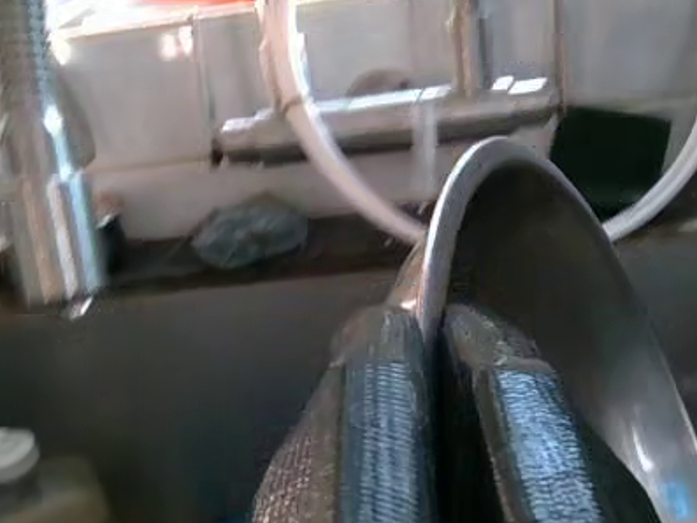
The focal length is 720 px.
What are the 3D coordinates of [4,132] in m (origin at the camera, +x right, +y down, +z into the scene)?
(-0.094, -0.035, 0.195)

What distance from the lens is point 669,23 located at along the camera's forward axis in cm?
38.1

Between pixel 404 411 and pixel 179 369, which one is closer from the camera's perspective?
pixel 404 411

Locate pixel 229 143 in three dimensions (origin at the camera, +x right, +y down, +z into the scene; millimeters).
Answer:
(-62, -62, 374)

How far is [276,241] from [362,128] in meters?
0.082

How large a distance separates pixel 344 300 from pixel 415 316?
29.9 cm

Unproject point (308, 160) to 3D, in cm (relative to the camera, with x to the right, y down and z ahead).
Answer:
(-2.1, -5.4, 37.6)

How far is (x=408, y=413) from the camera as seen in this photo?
0.068 metres

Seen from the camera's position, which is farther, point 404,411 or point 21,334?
point 21,334

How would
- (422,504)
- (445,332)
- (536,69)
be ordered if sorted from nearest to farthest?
(422,504)
(445,332)
(536,69)

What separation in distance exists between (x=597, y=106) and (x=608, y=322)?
8.77 inches

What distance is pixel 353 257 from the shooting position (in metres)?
0.389

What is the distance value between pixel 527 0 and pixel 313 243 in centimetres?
17.5

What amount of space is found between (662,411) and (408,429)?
191mm

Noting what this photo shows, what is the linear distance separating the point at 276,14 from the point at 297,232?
0.118 meters

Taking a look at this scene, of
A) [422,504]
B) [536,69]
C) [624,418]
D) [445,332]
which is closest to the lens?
[422,504]

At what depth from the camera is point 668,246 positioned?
0.368 m

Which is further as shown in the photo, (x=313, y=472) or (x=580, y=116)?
(x=580, y=116)

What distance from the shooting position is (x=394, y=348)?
78 mm

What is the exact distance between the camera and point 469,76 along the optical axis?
0.357 meters

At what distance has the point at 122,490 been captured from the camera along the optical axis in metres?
0.442

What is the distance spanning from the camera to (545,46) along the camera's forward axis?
0.379 metres

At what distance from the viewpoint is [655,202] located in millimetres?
361
